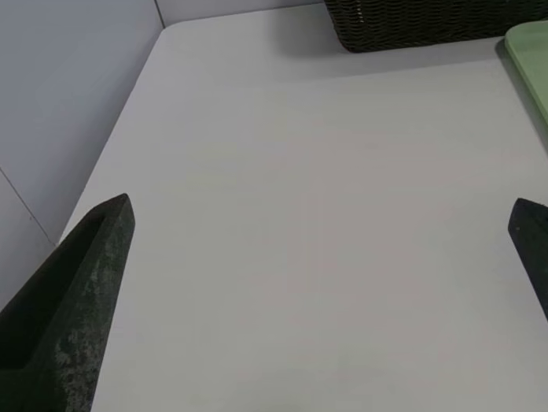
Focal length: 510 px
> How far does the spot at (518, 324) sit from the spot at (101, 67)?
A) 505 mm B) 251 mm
A
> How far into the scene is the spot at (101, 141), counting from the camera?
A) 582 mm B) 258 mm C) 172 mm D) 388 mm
A
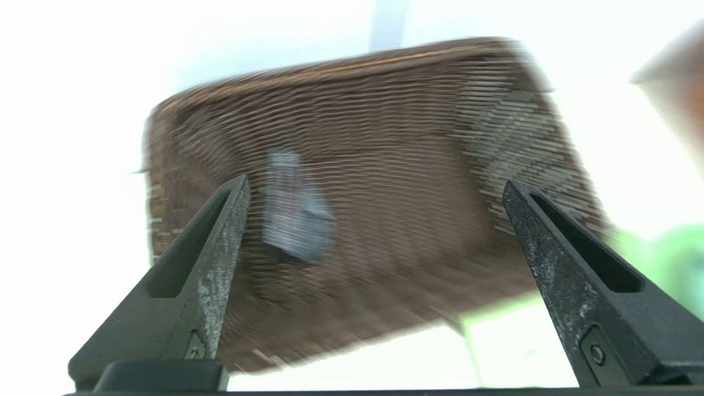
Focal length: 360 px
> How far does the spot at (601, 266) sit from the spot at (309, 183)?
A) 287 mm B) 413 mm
A
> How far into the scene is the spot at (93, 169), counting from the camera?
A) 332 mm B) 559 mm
A
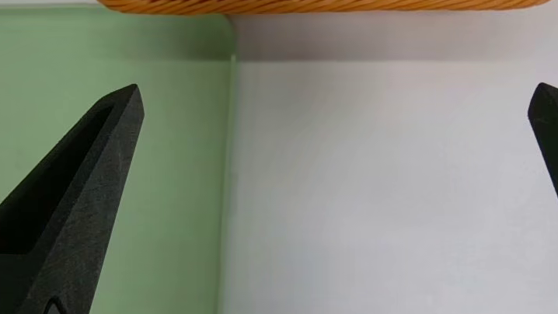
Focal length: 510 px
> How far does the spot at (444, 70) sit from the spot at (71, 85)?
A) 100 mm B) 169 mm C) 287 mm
C
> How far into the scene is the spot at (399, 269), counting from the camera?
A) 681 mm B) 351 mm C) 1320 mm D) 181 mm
B
